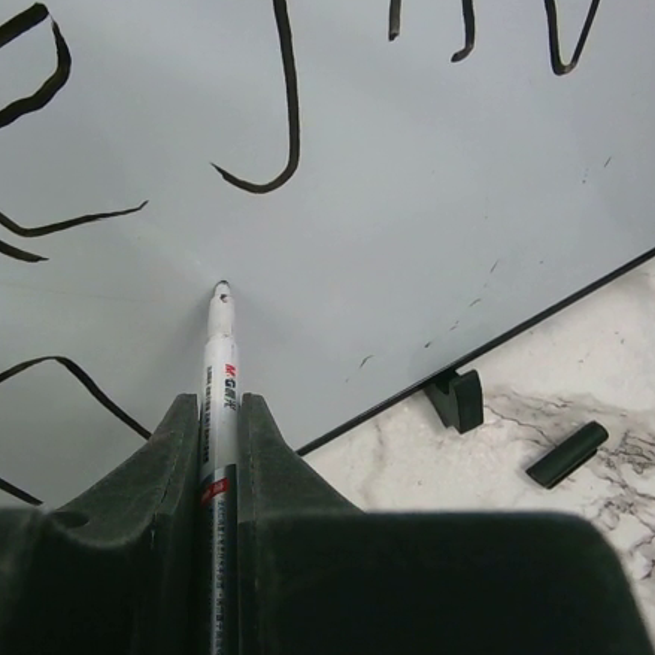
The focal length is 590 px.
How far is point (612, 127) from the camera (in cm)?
21.2
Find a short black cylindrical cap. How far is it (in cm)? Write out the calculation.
Pixel: (578, 449)
Opposite edges: (535, 481), (603, 428)
Size in pixels = sqrt((603 - 535)^2 + (481 - 428)^2) = 86 px
True size: about 4.1 cm
Depth = focal length * true size / size in pixels = 590 * 4.1 / 86 = 28.1 cm
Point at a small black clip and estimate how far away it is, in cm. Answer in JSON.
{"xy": [455, 396], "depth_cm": 25.5}
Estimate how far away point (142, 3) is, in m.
0.129
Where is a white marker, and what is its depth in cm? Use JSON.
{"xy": [220, 397], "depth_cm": 14.3}
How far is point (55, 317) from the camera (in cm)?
17.1
